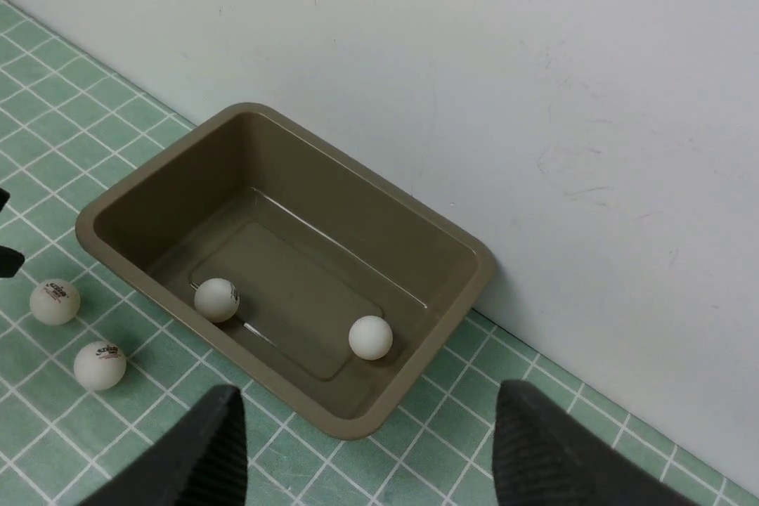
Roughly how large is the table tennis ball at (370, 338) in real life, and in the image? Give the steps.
True size ≈ 3.9 cm
Endpoints: (370, 315), (370, 360)
Size in pixels = 360 − 315 = 45 px
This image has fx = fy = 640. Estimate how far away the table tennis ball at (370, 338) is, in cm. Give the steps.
Distance from the camera = focal length × true size / size in pixels = 640 × 3.9 / 45 = 55.5 cm
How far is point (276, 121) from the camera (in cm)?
61.7
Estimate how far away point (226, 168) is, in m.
0.644
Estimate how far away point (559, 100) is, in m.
0.439
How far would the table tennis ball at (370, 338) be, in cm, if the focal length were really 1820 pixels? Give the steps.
Distance from the camera = focal length × true size / size in pixels = 1820 × 3.9 / 45 = 157.7 cm
